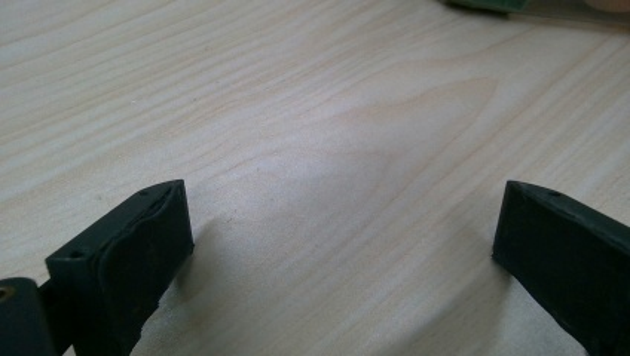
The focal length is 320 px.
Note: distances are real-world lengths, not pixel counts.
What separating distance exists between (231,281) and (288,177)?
3.7 cm

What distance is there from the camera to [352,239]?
99 mm

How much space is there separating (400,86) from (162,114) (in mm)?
91

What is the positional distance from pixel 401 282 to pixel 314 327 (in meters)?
0.028

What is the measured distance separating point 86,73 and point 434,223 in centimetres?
14.5

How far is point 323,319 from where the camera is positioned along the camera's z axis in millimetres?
89

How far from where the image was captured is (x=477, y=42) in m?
0.136

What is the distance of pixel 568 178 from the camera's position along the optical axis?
0.107 metres

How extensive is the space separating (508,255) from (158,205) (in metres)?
0.087

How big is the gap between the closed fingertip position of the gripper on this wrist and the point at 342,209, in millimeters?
11

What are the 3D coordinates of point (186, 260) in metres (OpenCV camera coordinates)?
(-0.038, 0.024, 0.095)

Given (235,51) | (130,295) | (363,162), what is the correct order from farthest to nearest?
(235,51)
(363,162)
(130,295)

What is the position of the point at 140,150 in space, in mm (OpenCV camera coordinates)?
(-62, -10, 113)

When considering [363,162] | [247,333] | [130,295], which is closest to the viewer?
[130,295]

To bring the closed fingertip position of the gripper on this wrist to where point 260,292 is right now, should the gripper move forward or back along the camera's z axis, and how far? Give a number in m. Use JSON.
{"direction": "back", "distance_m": 0.021}

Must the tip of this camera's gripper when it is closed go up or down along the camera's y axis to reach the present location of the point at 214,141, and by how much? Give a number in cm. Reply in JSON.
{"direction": "up", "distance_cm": 2.1}

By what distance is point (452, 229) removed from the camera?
0.328 feet

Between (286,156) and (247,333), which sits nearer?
(247,333)

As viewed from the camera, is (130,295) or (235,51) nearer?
(130,295)

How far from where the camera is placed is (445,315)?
3.52 inches

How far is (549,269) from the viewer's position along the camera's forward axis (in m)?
0.071

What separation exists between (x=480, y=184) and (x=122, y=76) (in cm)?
14.1

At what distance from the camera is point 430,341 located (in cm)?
8.7

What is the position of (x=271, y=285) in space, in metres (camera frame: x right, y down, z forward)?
(-0.013, 0.031, 0.093)

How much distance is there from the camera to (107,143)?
115 millimetres

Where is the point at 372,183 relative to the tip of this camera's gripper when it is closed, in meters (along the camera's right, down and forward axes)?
(0.009, -0.006, -0.006)
